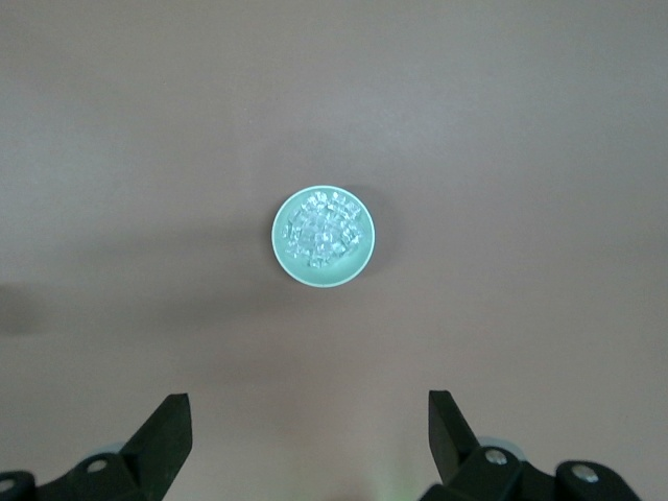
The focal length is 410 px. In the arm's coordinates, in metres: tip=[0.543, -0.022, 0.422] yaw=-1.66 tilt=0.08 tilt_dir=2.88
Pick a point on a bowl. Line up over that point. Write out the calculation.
Bowl: pixel (325, 236)
Going straight down, the gripper lands at: (329, 240)
Error right in the picture ≈ -0.006 m
Error up in the picture ≈ 0.006 m
Picture right, in the arm's axes = (cos(yaw), sin(yaw)) = (cos(-1.66), sin(-1.66)) = (-0.089, -0.996)
Picture up, in the arm's axes = (-sin(yaw), cos(yaw)) = (0.996, -0.089)
Move = error right × picture right + error up × picture up = -0.006 × (-0.089, -0.996) + 0.006 × (0.996, -0.089) = (0.007, 0.005) m
Goal = tip + move = (0.543, -0.022) + (0.007, 0.005) = (0.550, -0.017) m
Length of the move = √(0.007² + 0.005²) = 0.009 m
Lined up before moving (within 0.02 m)? 0.009 < 0.02, so yes
